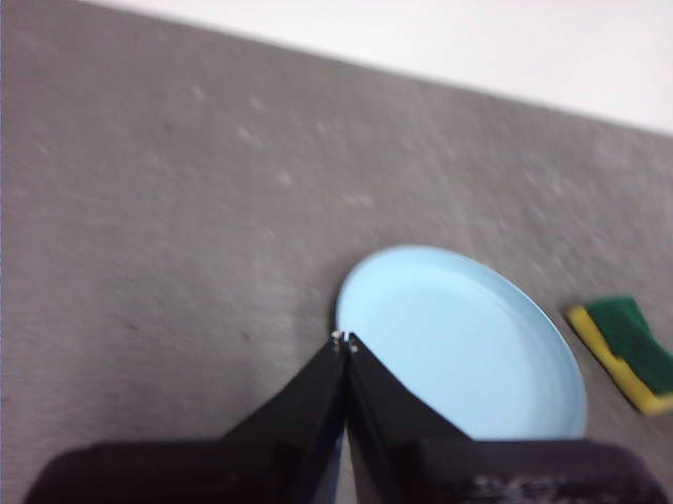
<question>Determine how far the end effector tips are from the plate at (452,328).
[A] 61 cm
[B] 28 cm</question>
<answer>[B] 28 cm</answer>
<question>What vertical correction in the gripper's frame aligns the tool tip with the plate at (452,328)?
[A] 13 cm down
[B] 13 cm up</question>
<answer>[A] 13 cm down</answer>
